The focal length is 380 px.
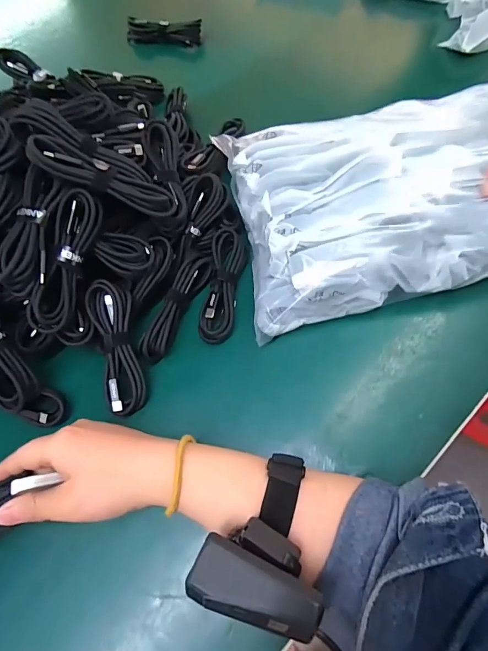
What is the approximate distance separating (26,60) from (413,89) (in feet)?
1.948

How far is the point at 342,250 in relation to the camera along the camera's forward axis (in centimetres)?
30.7

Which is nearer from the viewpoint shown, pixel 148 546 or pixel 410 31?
pixel 148 546

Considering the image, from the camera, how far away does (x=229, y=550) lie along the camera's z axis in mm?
212

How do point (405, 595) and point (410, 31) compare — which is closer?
point (405, 595)

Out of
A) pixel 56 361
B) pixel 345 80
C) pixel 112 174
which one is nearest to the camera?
pixel 112 174

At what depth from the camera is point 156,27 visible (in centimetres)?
54.7

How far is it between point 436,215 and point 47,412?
1.200ft

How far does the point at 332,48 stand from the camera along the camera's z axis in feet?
2.227

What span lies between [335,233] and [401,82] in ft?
1.717

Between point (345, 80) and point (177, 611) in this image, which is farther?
point (345, 80)

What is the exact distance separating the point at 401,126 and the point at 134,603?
491 millimetres

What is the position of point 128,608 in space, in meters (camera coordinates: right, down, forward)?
(-0.100, 0.244, 0.324)

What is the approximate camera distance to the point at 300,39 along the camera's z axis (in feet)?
2.245

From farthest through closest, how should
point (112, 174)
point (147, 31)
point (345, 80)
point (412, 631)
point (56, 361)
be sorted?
point (345, 80)
point (147, 31)
point (56, 361)
point (112, 174)
point (412, 631)

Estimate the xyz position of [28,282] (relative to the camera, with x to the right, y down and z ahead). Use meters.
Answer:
(-0.165, -0.033, 0.287)

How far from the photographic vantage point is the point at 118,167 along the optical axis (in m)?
0.321

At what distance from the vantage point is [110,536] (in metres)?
0.343

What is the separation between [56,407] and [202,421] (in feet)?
0.421

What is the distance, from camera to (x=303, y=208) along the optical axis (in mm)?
326

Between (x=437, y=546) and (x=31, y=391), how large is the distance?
0.305m

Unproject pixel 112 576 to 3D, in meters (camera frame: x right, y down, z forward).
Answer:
(-0.116, 0.222, 0.332)

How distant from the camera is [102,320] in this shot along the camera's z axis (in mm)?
326
